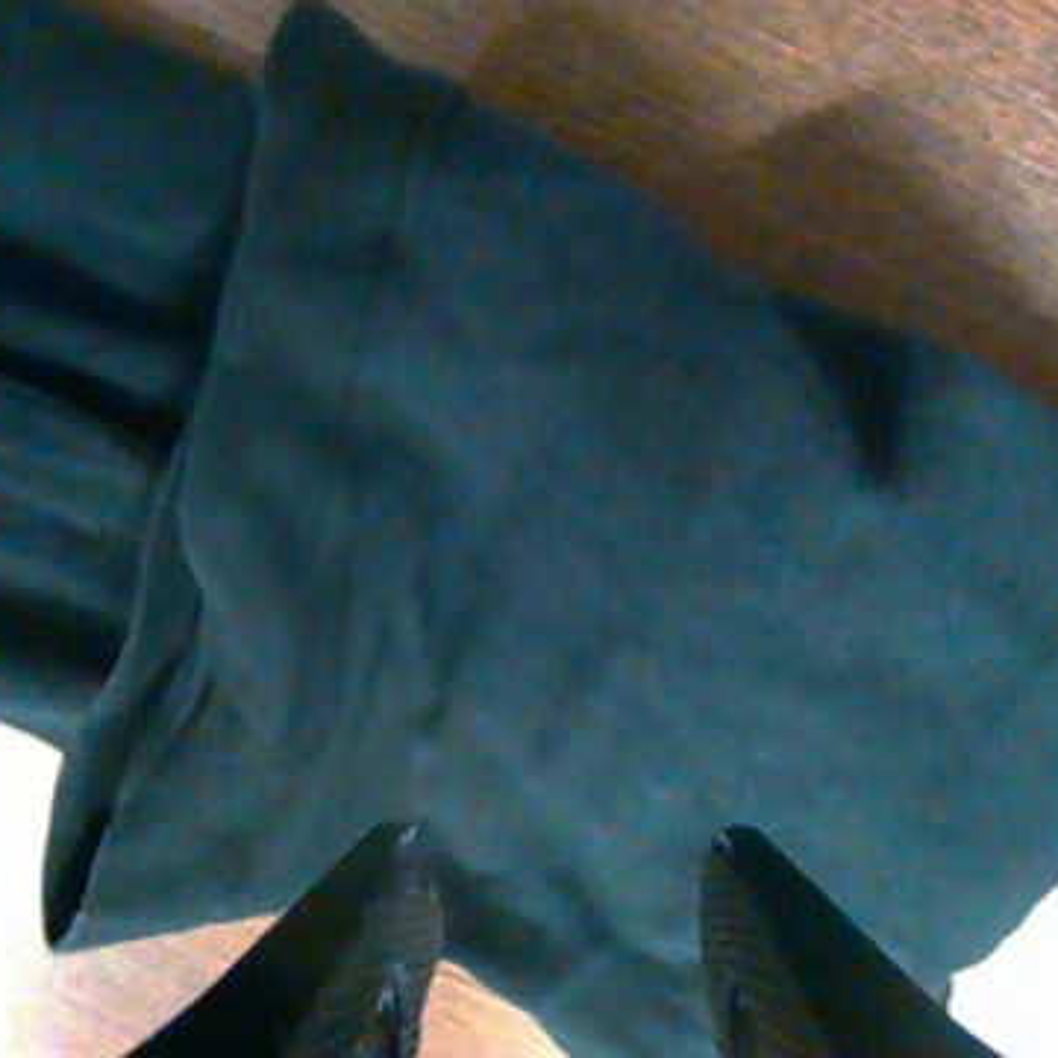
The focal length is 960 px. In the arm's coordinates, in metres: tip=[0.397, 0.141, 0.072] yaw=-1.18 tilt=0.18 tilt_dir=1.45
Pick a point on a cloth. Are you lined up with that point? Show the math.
Cloth: at (195, 386)
Spot straight below the gripper: (632, 584)
Offset right in the picture ≈ -0.079 m
Offset up in the picture ≈ 0.031 m
Picture right, in the arm's axes = (cos(yaw), sin(yaw)) = (cos(-1.18), sin(-1.18)) = (0.381, -0.925)
Picture up, in the arm's axes = (-sin(yaw), cos(yaw)) = (0.925, 0.381)
Move = offset right × picture right + offset up × picture up = -0.079 × (0.381, -0.925) + 0.031 × (0.925, 0.381) = (-0.001, 0.085) m
New position = tip + move = (0.397, 0.141) + (-0.001, 0.085) = (0.396, 0.226) m
Length of the move = √((-0.001)² + 0.085²) = 0.085 m
Lined up (within 0.02 m)? 0.085 ≥ 0.02, so no
